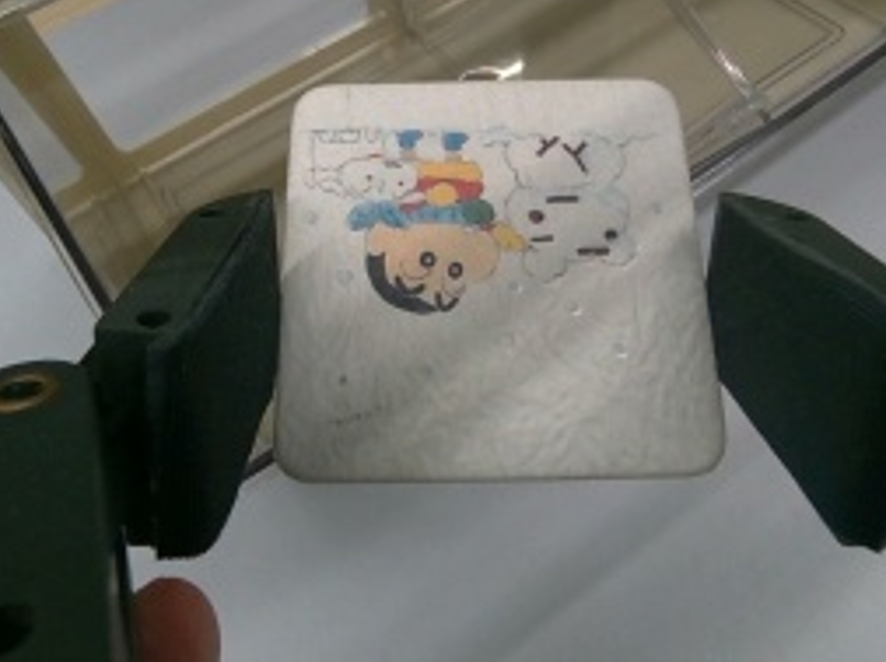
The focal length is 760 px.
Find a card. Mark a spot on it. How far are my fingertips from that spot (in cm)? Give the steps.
Where the fingertips would meet: at (509, 255), depth ≈ 11.2 cm
Card: at (499, 355), depth ≈ 9.0 cm
Ahead = object depth - fingertip depth = 9.0 - 11.2 = -2.2 cm
Right of the fingertips ≈ -0.3 cm
Down from the fingertips ≈ 1.1 cm
Total distance = sqrt(ahead^2 + right^2 + down^2) = sqrt((-2.2)^2 + (-0.3)^2 + 1.1^2) = 2.5 cm
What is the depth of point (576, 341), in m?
0.090
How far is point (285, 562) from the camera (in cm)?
19.0
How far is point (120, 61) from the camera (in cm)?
31.6
